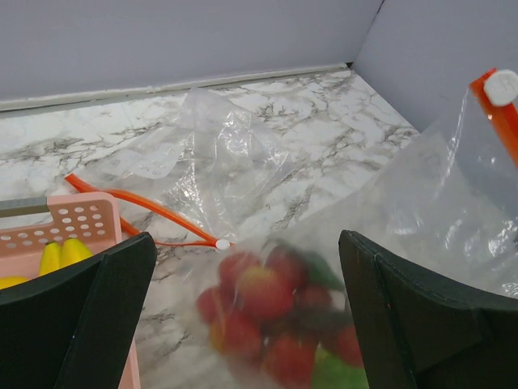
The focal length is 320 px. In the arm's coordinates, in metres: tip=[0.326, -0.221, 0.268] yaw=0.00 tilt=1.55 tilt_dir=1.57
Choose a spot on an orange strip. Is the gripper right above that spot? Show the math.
Orange strip: pixel (503, 117)
Going straight down, the gripper lands at: (197, 359)
Error right in the image ~ 0.113 m
Error up in the image ~ 0.047 m
Image right, in the arm's axes = (cos(yaw), sin(yaw)) = (cos(0.00), sin(0.00)) = (1.000, 0.000)
Image up, in the arm's axes = (-sin(yaw), cos(yaw)) = (0.000, 1.000)
Move = error right * image right + error up * image up = 0.113 * (1.000, 0.000) + 0.047 * (0.000, 1.000) = (0.113, 0.047) m
New position = tip + move = (0.326, -0.221) + (0.113, 0.047) = (0.439, -0.174) m
Distance to move = sqrt(0.113**2 + 0.047**2) = 0.122 m
Lined up (within 0.02 m)? 0.122 >= 0.02, so no
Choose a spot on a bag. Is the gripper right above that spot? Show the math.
Bag: pixel (204, 168)
Going straight down, the gripper lands at: (197, 359)
Error right in the image ~ -0.022 m, after correcting for the viewing angle (in raw pixels, the point is right of the landing spot)
Error up in the image ~ 0.275 m
Image right, in the arm's axes = (cos(yaw), sin(yaw)) = (cos(0.00), sin(0.00)) = (1.000, 0.000)
Image up, in the arm's axes = (-sin(yaw), cos(yaw)) = (0.000, 1.000)
Move = error right * image right + error up * image up = -0.022 * (1.000, 0.000) + 0.275 * (0.000, 1.000) = (-0.022, 0.275) m
New position = tip + move = (0.326, -0.221) + (-0.022, 0.275) = (0.304, 0.054) m
Distance to move = sqrt((-0.022)**2 + 0.275**2) = 0.276 m
Lined up (within 0.02 m)? 0.276 >= 0.02, so no
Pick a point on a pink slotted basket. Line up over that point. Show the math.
Pink slotted basket: pixel (85, 216)
Going straight down, the gripper lands at: (197, 359)
Error right in the image ~ -0.143 m
Error up in the image ~ 0.125 m
Image right, in the arm's axes = (cos(yaw), sin(yaw)) = (cos(0.00), sin(0.00)) = (1.000, 0.000)
Image up, in the arm's axes = (-sin(yaw), cos(yaw)) = (0.000, 1.000)
Move = error right * image right + error up * image up = -0.143 * (1.000, 0.000) + 0.125 * (0.000, 1.000) = (-0.143, 0.125) m
New position = tip + move = (0.326, -0.221) + (-0.143, 0.125) = (0.183, -0.096) m
Distance to move = sqrt((-0.143)**2 + 0.125**2) = 0.190 m
Lined up to begin with (within 0.02 m)? 0.190 >= 0.02, so no
